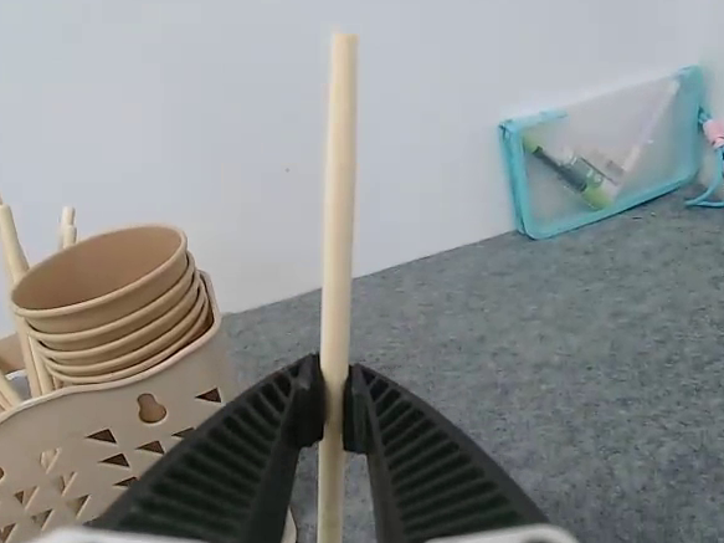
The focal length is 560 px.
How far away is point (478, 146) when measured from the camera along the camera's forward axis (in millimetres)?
516

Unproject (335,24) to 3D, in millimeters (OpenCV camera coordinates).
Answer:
(-21, -200, 452)

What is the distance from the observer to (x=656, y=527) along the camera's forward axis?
28.8 centimetres

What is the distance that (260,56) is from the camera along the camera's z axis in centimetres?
45.4

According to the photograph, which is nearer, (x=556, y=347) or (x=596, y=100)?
(x=556, y=347)

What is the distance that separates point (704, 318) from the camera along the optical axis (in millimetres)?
398

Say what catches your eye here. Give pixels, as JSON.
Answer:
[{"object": "clear zip pouch", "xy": [609, 152]}]

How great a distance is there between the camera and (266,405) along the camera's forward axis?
106mm

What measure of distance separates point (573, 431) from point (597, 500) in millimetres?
44

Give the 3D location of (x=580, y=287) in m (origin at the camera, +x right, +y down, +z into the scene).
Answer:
(0.173, 0.013, 0.451)

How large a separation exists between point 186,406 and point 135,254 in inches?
3.19

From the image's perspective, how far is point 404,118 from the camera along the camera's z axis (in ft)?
1.609

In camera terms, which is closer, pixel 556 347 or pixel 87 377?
pixel 87 377

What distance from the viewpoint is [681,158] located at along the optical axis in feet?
1.738

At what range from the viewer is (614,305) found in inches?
16.78

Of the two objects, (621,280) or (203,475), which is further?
(621,280)

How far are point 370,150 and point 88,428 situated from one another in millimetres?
325

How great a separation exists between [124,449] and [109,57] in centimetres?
30.6
